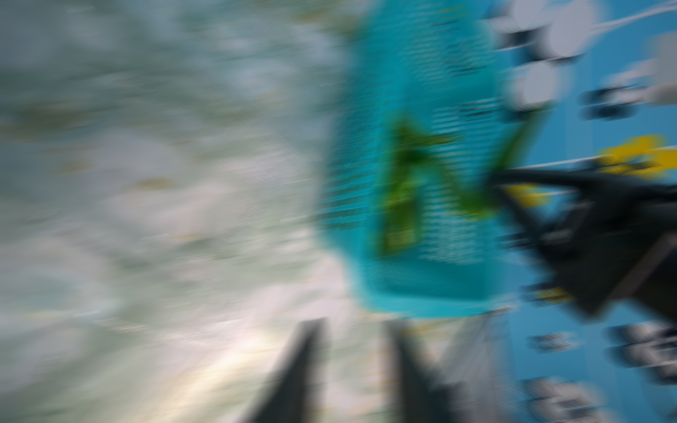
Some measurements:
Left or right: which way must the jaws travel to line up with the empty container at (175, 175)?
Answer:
Left.
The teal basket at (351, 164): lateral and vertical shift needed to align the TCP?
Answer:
Right by 0.002 m and up by 0.015 m.
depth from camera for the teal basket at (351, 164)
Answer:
0.222 m.
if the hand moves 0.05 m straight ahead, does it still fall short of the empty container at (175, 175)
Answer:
Yep.
